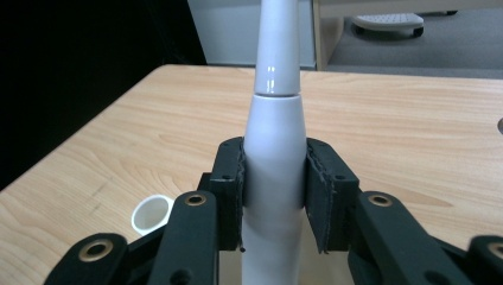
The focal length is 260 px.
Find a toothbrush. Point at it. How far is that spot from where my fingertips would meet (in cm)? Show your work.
Where the fingertips would meet: at (271, 157), depth ≈ 11.2 cm
Toothbrush: at (275, 147), depth ≈ 8.6 cm
Forward = object depth − fingertip depth = 8.6 − 11.2 = -2.6 cm
Right of the fingertips ≈ -0.1 cm
Down from the fingertips ≈ -0.5 cm
Straight-line distance = √(forward² + right² + down²) = √((-2.6)² + (-0.1)² + (-0.5)²) = 2.6 cm
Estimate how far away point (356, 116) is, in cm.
29.7
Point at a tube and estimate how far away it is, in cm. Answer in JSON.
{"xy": [151, 214], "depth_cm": 25.9}
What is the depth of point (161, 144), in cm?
33.8
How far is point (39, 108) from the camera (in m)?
1.021
